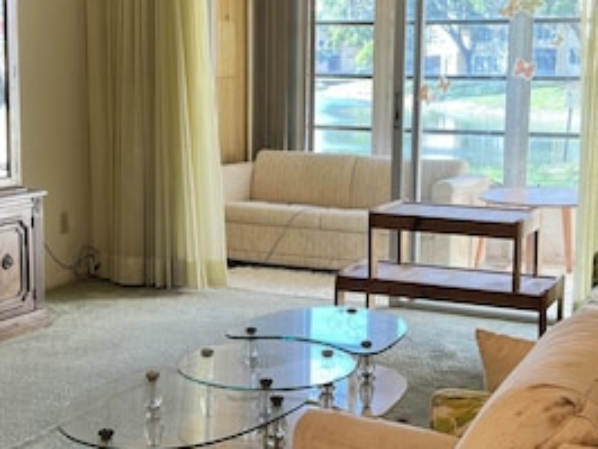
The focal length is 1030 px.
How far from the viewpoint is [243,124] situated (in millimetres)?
7977

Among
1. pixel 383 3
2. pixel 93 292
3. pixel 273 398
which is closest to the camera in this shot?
pixel 273 398

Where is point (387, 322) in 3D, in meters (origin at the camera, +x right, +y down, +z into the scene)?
(0.32, 0.35, 3.75)

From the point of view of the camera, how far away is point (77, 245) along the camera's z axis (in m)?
6.07

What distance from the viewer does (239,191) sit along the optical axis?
7.23 meters

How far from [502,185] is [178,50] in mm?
1910

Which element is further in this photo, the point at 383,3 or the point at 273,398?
the point at 383,3

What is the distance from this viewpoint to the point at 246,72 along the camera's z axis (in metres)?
7.98

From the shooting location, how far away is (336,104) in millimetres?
7855

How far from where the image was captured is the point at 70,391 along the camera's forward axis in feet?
13.3

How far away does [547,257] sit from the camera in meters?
5.63

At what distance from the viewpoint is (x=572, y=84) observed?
5111 millimetres

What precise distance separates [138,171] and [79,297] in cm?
78

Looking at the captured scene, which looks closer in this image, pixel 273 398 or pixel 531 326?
pixel 273 398

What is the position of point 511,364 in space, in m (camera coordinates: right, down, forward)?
(0.45, 0.30, 2.21)

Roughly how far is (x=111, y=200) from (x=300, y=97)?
7.79 feet

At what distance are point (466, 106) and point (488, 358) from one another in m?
3.30

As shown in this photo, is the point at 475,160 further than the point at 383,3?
No

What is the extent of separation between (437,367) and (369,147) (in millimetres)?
3515

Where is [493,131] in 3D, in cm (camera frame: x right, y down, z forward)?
(102, -49, 535)

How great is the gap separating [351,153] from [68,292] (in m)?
2.57

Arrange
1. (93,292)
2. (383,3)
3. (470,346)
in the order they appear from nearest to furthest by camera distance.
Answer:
(470,346)
(93,292)
(383,3)

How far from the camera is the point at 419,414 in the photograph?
12.7ft
